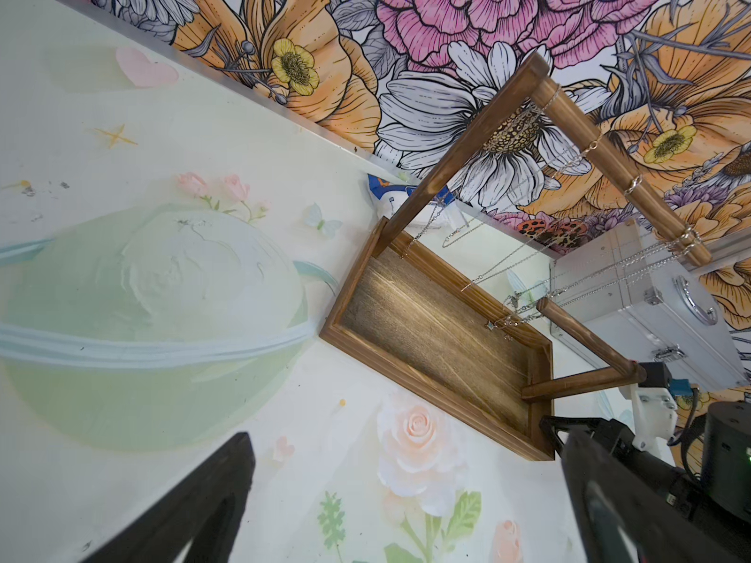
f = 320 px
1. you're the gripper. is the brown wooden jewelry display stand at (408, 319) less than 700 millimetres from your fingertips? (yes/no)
Yes
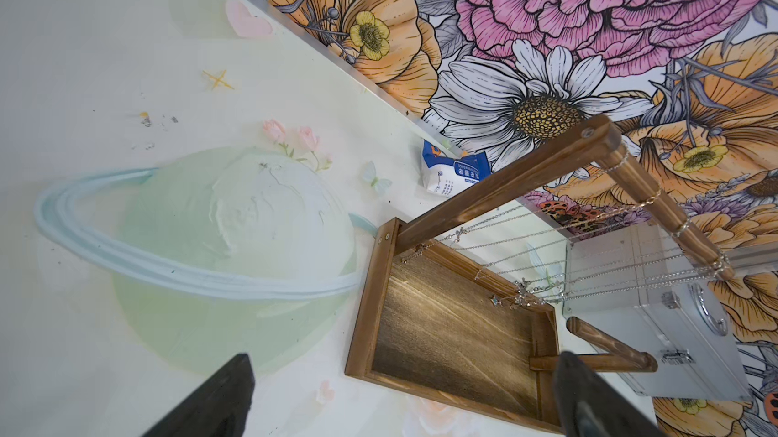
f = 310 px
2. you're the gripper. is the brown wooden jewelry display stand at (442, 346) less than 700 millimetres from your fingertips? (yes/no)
Yes
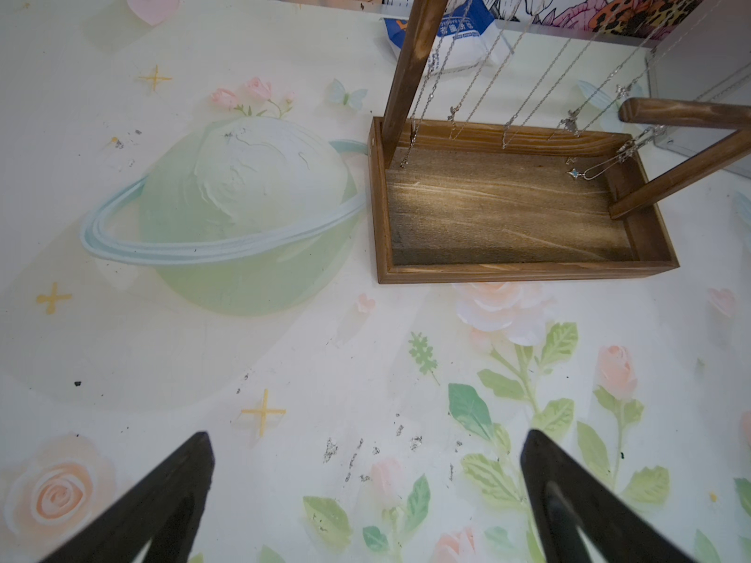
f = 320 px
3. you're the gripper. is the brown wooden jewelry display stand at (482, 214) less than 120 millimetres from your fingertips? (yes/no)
No
